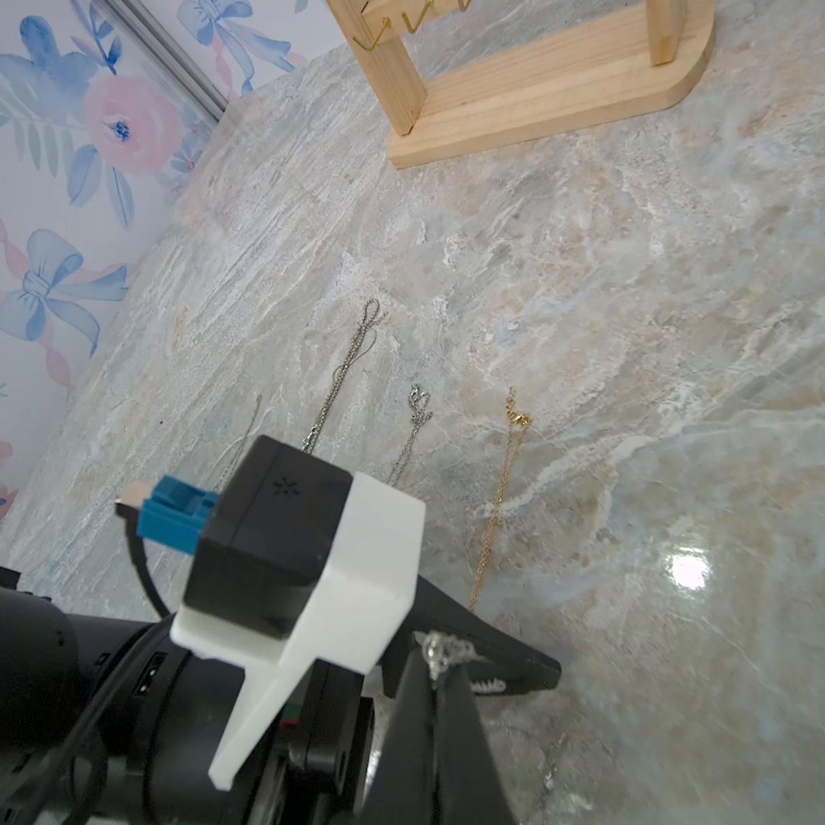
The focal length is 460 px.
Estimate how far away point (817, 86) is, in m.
0.243
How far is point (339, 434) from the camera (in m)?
0.322
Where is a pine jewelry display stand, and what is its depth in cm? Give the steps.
Pixel: (619, 67)
Edge pixels: (370, 83), (694, 83)
Size in pixels = 694 − 370 = 324 px
Physical size ≈ 23.7 cm
Depth = focal length × physical size ÷ size in pixels = 460 × 23.7 ÷ 324 = 33.6 cm
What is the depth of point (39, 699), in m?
0.127
